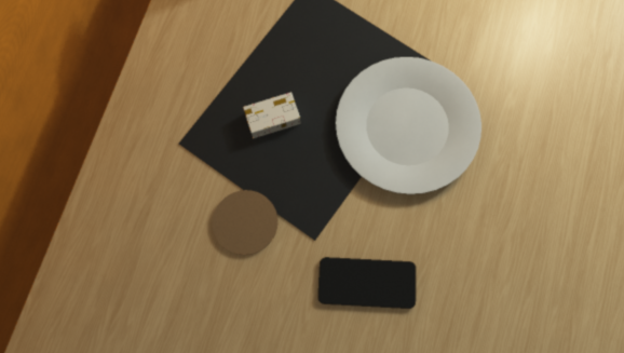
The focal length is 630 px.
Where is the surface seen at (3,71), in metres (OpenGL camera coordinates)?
(-0.485, 0.165, -0.989)

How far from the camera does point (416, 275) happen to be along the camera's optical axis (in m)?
0.943

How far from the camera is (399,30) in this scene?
41.73 inches

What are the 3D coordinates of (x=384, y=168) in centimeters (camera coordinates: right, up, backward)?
(11.4, 1.2, -98.3)

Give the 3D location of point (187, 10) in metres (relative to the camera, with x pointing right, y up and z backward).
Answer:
(-0.212, 0.282, -1.074)

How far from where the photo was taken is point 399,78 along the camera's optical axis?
3.361 ft

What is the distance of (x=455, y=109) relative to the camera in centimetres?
100.9

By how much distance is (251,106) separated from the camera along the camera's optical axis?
0.994 metres

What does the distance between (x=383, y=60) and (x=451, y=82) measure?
11.4 centimetres

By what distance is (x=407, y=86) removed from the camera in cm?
102.5

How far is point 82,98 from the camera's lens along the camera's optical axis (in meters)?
1.266

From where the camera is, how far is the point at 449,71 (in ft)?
3.344

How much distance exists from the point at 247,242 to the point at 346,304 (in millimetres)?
176

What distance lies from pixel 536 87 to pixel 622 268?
12.24 inches

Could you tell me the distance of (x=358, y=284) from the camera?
93.9cm
